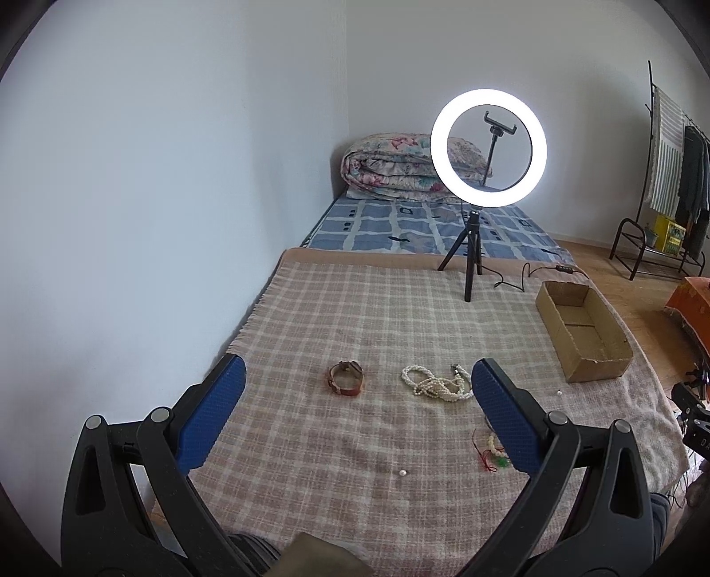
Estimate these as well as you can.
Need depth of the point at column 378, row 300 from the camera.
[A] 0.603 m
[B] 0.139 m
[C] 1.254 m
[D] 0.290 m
[A]
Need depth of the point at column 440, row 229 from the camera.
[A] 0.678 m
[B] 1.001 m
[B]
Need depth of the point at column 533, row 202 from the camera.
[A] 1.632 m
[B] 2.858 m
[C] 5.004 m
[A]
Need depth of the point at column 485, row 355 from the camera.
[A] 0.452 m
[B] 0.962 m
[A]
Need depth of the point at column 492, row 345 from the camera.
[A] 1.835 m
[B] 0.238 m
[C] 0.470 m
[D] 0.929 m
[C]
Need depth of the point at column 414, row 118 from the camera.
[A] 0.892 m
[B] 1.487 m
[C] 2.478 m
[B]
